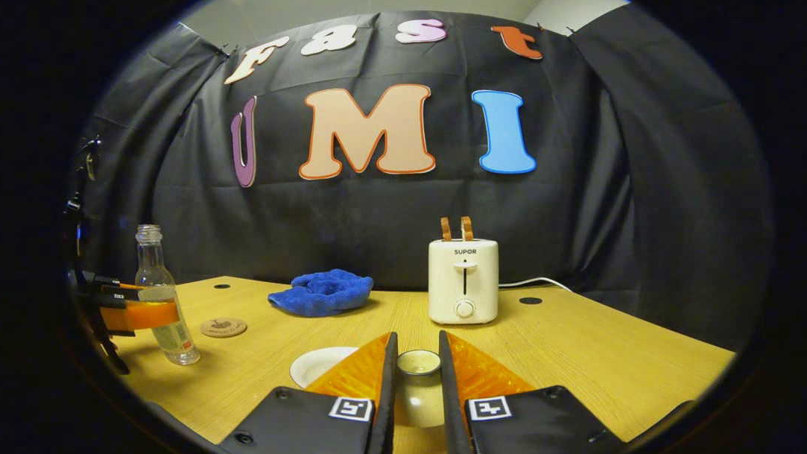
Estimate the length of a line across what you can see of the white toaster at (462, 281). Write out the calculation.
Real span ≈ 12.9 cm
Edges: (428, 281), (498, 281)
Span in pixels = 498 − 428 = 70 px
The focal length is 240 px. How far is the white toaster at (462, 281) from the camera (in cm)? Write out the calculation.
Depth = focal length × real span / span in pixels = 240 × 12.9 / 70 = 44.2 cm
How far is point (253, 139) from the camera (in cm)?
57.3
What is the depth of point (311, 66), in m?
0.605
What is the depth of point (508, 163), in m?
0.626
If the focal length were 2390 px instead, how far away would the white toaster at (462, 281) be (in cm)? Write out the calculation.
Depth = focal length × real span / span in pixels = 2390 × 12.9 / 70 = 440.4 cm
